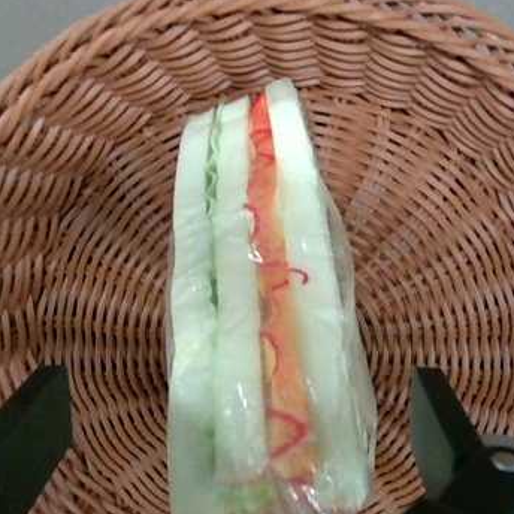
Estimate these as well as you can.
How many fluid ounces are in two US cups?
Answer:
Two US cups hold 16 US fluid ounces.
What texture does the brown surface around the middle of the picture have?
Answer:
It has a woven, wicker-like texture.
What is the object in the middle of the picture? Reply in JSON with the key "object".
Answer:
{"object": "sandwich"}
the depth at the upright sandwich seen at (262, 304), in centimetres?
Answer:
16.2 cm
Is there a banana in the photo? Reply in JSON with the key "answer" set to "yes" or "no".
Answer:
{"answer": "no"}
In the image from the wrist camera, what shift lines the gripper up on the upright sandwich seen at (262, 304), in centimetres?
Answer:
0.5 cm right / 2.1 cm up
